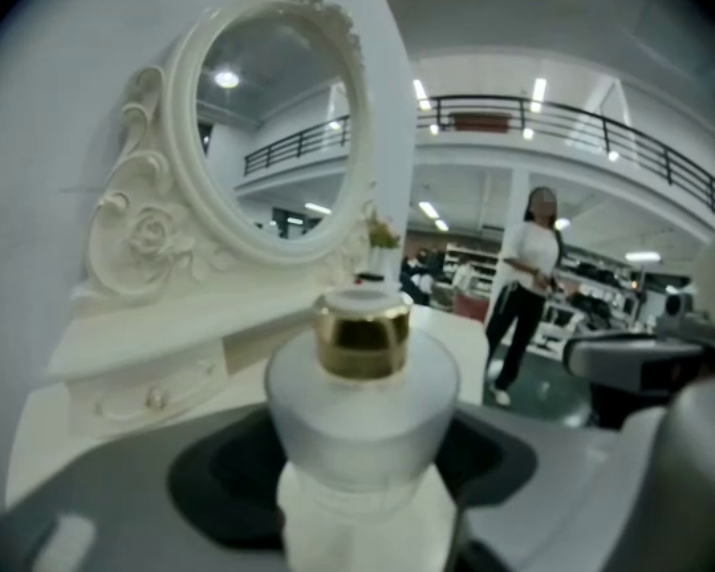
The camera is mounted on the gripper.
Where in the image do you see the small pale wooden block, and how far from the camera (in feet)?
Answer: I don't see a small pale wooden block.
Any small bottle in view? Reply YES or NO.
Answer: YES
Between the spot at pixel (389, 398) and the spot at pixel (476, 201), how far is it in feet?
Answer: Looks like 15.8 ft.
